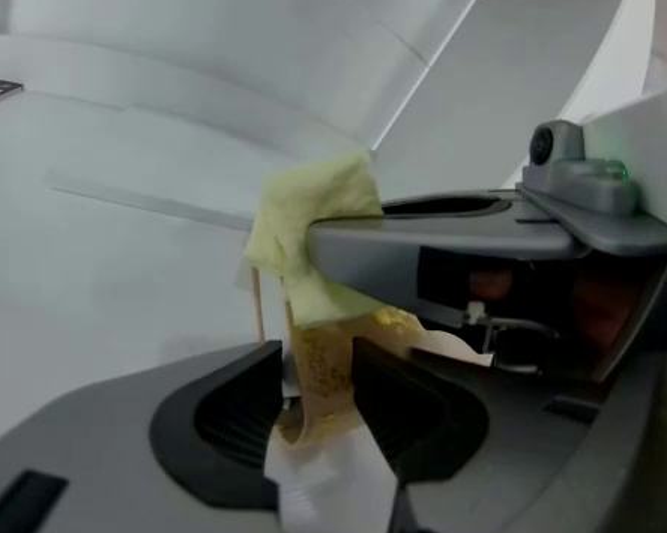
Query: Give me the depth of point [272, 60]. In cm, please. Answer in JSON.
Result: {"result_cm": 23.6}
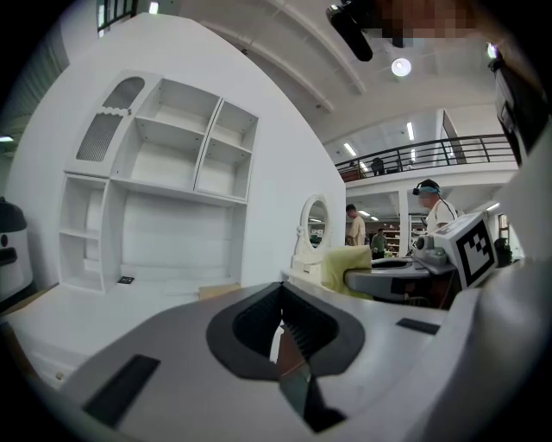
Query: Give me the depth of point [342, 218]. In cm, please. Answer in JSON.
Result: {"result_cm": 209.2}
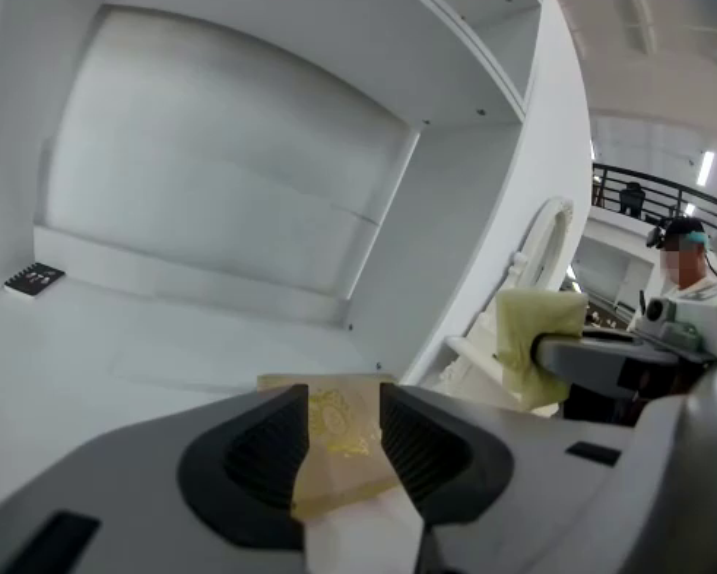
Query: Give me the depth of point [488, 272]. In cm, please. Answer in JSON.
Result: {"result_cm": 81.4}
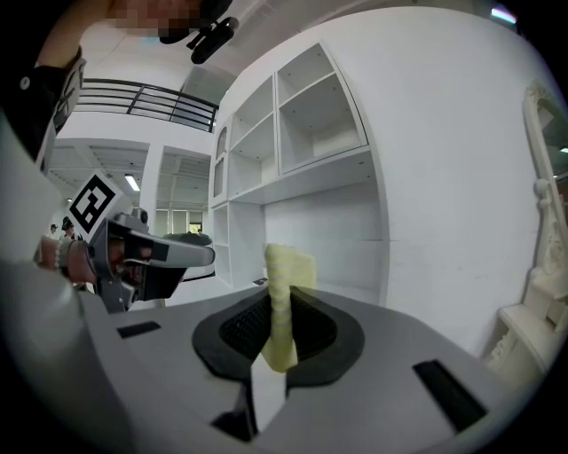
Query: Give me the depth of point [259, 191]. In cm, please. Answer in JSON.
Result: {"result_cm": 58.1}
